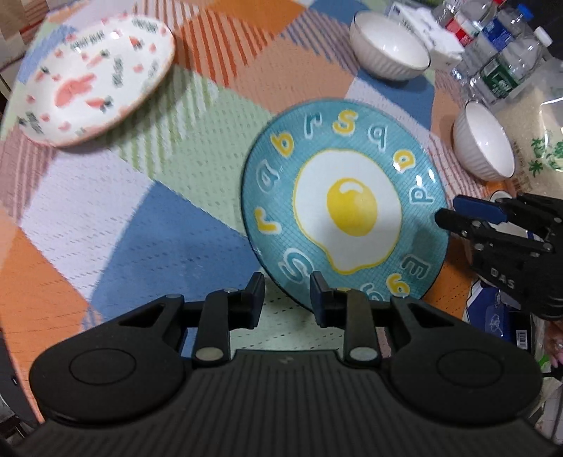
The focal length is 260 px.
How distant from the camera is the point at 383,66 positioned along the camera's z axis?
0.267 meters

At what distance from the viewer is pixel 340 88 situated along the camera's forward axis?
0.941ft

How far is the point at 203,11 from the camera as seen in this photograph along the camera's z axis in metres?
0.278

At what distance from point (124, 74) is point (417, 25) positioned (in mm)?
451

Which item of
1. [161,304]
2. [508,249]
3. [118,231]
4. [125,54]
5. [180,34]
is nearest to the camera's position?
[161,304]

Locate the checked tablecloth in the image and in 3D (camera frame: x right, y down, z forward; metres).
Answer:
[105, 218], at (-0.157, 0.000, 0.191)

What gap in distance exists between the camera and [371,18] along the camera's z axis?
275 mm

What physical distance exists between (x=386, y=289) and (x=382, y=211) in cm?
7.3

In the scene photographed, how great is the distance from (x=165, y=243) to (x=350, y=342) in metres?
0.178

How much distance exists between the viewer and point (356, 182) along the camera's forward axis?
0.233 m

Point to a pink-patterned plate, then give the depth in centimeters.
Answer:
[94, 81], 20.8 centimeters

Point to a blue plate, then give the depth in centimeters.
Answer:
[347, 210], 23.0 centimeters

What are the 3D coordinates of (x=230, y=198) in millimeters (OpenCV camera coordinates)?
(-47, -17, 223)

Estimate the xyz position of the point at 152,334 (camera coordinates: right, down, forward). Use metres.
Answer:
(-0.038, 0.034, 0.064)

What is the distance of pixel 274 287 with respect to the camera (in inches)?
8.39

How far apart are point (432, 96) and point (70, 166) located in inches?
19.10

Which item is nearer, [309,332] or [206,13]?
[309,332]

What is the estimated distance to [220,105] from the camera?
24.4 centimetres

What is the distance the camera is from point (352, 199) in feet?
0.765

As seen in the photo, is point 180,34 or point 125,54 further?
point 180,34
